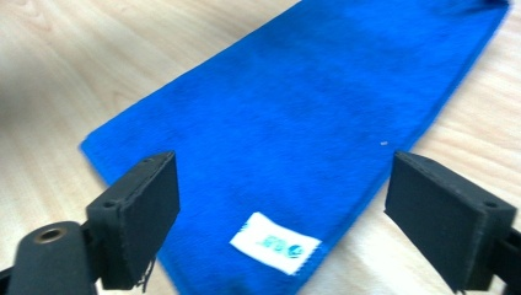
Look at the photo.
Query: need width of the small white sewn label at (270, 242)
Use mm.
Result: Looks like 19 mm.
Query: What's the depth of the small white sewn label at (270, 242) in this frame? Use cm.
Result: That's 13 cm.
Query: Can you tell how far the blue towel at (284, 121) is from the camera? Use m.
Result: It's roughly 0.17 m from the lens.
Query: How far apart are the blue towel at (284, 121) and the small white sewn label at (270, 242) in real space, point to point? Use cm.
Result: Estimated: 8 cm.
